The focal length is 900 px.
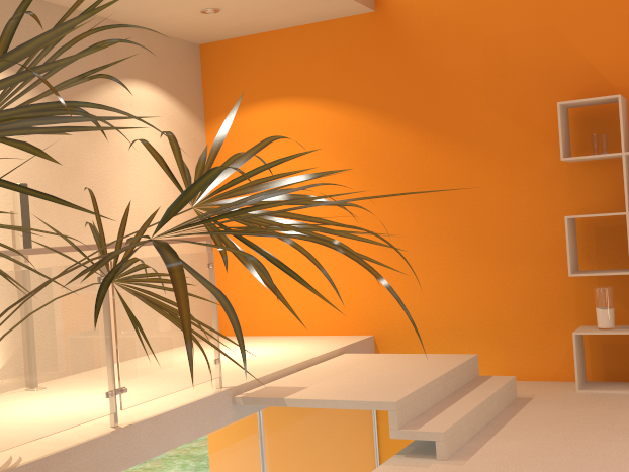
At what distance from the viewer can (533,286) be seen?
6.77 m

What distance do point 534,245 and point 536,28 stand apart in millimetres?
1591

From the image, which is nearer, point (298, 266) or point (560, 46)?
point (560, 46)

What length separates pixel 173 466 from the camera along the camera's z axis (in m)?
4.73

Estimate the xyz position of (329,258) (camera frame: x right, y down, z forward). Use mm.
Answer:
(119, 185, 7462)

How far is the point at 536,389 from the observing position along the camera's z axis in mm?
6469

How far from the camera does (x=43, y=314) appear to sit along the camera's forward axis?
12.8 ft

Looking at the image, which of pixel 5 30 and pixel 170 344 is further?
pixel 170 344

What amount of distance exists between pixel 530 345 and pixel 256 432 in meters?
2.36

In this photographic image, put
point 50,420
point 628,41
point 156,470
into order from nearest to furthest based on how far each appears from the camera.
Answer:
point 50,420 < point 156,470 < point 628,41

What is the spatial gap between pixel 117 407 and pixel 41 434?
1.00 metres

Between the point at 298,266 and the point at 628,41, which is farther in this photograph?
the point at 298,266

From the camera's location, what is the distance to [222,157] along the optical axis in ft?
25.8

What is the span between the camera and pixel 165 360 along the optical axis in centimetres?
471

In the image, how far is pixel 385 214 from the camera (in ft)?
23.8

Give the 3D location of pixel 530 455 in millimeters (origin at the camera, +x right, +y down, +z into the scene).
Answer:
(1116, 1138, 4722)

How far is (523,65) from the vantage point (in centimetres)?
674

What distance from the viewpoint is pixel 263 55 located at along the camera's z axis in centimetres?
765

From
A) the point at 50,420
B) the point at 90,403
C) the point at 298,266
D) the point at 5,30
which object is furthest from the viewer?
the point at 298,266

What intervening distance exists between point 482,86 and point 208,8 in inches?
84.6

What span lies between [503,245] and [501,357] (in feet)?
2.80

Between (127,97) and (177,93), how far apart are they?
0.72 metres

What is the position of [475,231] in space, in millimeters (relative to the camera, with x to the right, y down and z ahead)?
(1229, -31, 6939)
